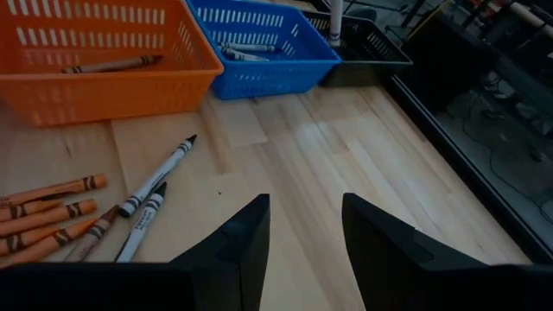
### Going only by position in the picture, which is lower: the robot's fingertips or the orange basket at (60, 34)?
the robot's fingertips

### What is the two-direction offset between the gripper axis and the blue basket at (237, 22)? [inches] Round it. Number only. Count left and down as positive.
2, -4

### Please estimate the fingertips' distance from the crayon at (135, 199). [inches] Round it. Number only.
6

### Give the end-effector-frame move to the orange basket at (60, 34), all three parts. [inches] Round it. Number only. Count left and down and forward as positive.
8, -3, 7

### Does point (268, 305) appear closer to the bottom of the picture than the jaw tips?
yes

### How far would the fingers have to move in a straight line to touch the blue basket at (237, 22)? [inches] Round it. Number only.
12

